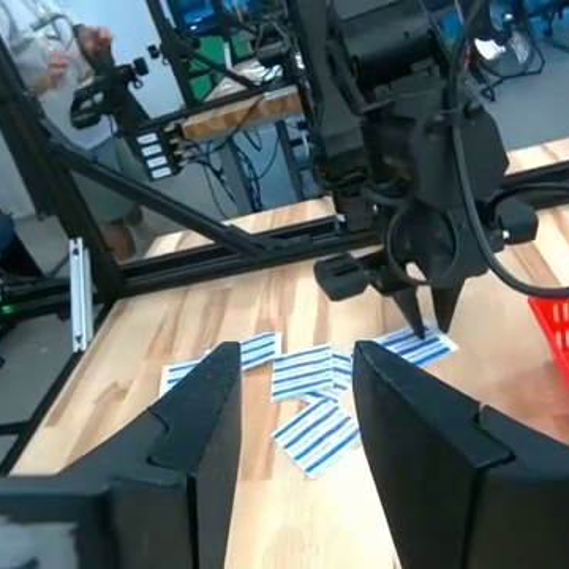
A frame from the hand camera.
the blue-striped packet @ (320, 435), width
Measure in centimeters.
Around 5.8 centimeters
